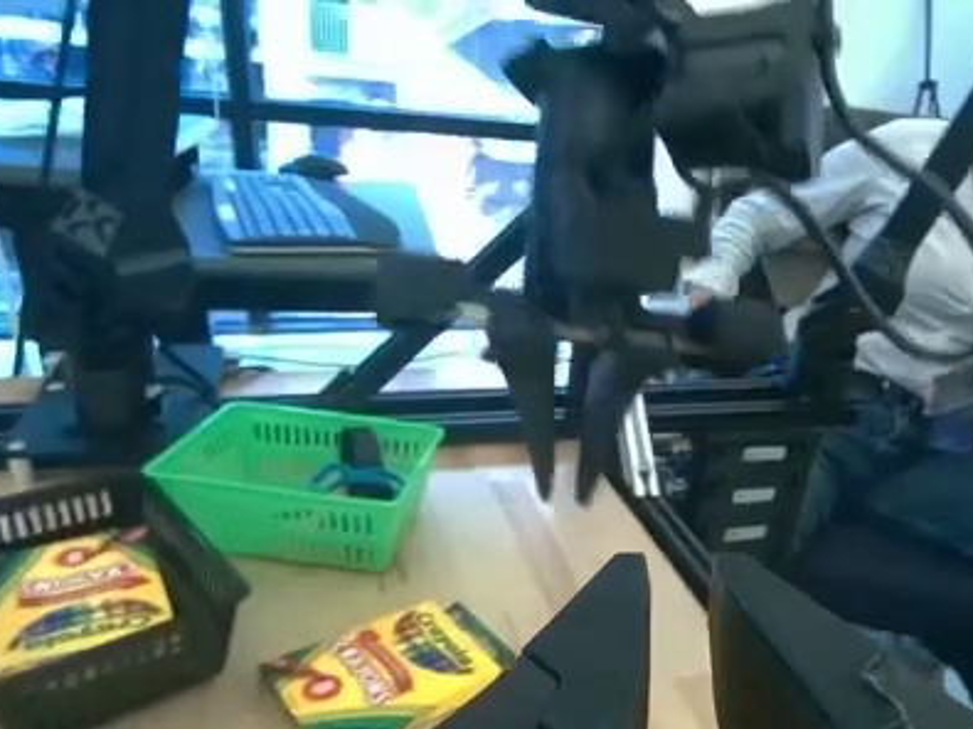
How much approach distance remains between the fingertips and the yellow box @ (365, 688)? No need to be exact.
0.22 m
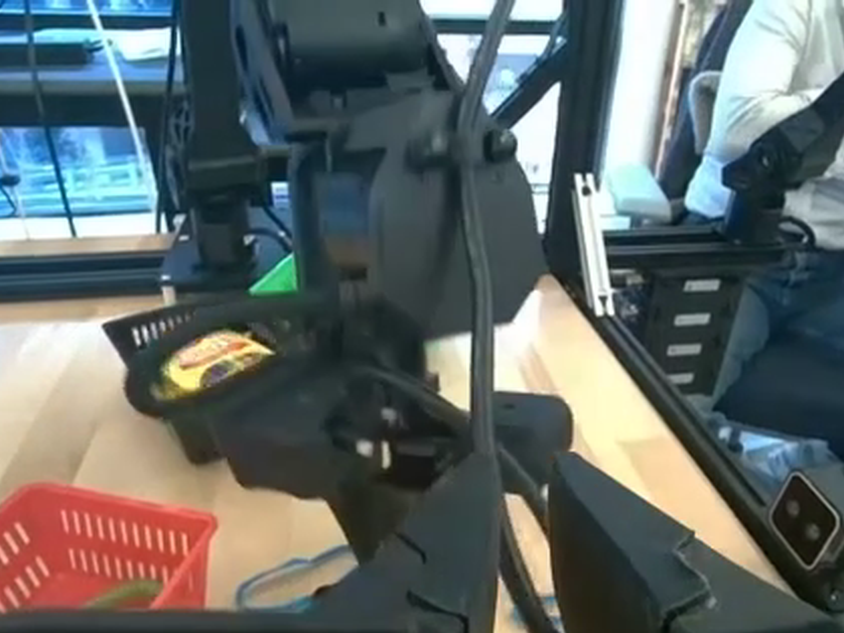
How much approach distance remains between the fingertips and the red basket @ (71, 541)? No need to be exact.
0.20 m
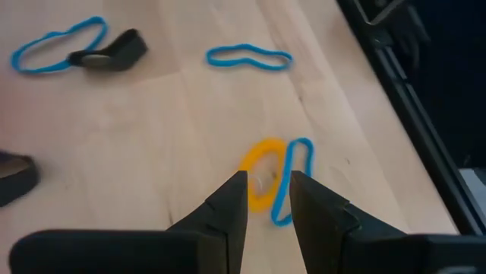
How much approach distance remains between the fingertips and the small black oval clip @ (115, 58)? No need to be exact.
0.10 m
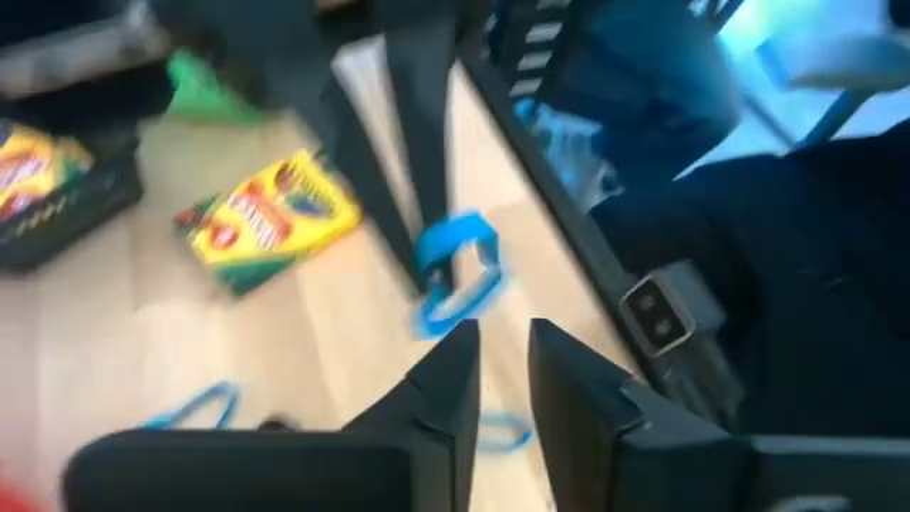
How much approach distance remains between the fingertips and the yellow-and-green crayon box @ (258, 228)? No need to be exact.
0.19 m
